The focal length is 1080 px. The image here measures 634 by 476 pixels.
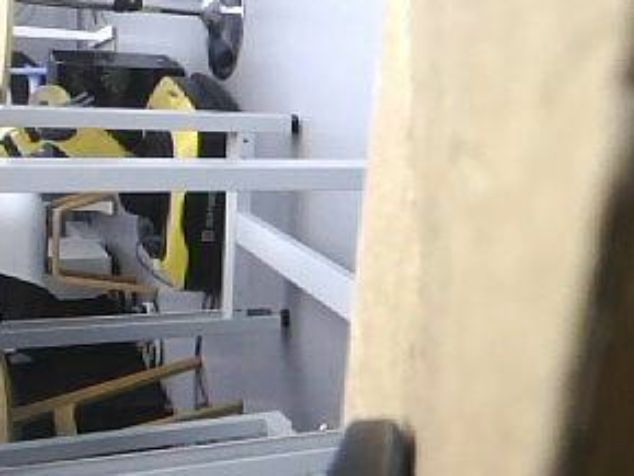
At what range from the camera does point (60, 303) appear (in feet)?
13.642

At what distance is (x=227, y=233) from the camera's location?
9.059ft

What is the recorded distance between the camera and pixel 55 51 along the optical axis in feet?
13.821

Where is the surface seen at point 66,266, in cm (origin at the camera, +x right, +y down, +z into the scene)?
(-95.0, 10.8, 426.1)

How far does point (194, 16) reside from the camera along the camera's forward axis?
11.533 ft

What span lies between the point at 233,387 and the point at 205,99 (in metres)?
0.865

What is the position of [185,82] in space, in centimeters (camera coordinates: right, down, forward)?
(-40.2, -48.0, 337.0)

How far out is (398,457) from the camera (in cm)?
10.5

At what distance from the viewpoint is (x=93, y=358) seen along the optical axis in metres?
3.500

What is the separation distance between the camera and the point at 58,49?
430.8 centimetres

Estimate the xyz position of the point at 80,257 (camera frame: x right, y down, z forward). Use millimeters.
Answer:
(-914, 75, 4320)

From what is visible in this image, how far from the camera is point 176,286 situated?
3.205 metres

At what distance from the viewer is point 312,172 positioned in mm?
1910
